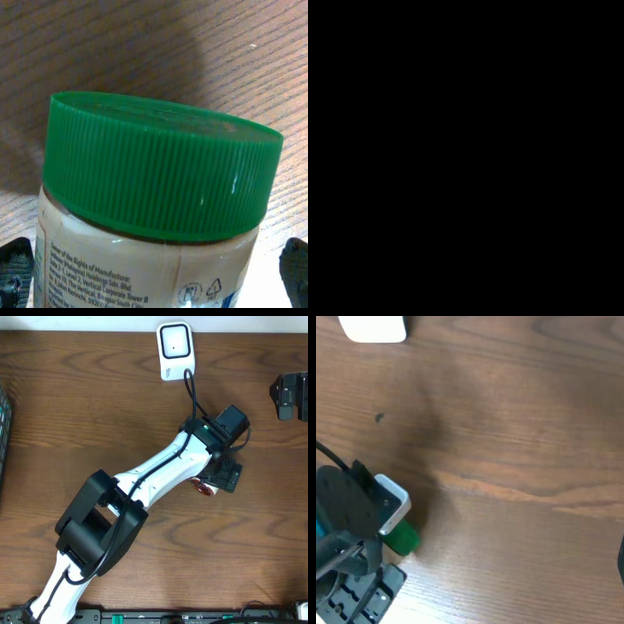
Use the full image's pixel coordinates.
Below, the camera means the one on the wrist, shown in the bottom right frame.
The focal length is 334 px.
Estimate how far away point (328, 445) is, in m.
0.47
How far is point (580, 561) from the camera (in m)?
0.40
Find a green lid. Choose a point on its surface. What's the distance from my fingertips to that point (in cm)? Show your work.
Where the fingertips would meet: pixel (444, 560), depth ≈ 9.5 cm
Green lid: pixel (400, 537), depth ≈ 37.6 cm
Forward = object depth - fingertip depth = 37.6 - 9.5 = 28.1 cm
Right of the fingertips ≈ -5.1 cm
Down from the fingertips ≈ 7.8 cm
Distance = sqrt(forward^2 + right^2 + down^2) = sqrt(28.1^2 + (-5.1)^2 + 7.8^2) = 29.6 cm
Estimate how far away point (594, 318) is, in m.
0.48
